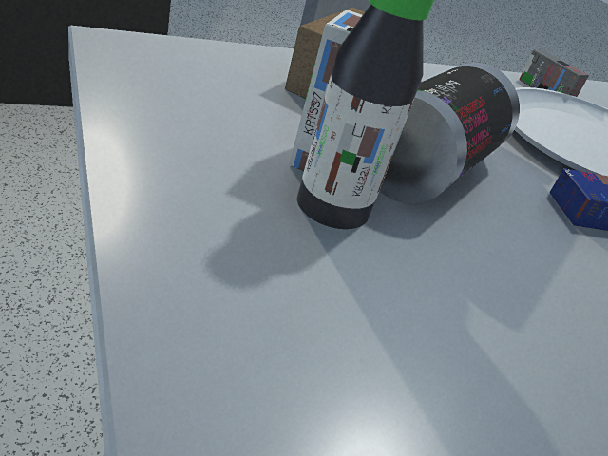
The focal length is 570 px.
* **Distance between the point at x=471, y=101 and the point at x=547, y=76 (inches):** 11.8
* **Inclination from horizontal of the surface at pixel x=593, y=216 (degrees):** 90
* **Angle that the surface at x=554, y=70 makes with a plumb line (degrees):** 0
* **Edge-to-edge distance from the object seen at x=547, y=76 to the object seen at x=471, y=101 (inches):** 6.4
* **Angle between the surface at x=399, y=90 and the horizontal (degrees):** 90
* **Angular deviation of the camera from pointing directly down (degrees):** 54
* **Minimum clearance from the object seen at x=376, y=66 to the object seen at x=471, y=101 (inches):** 0.7
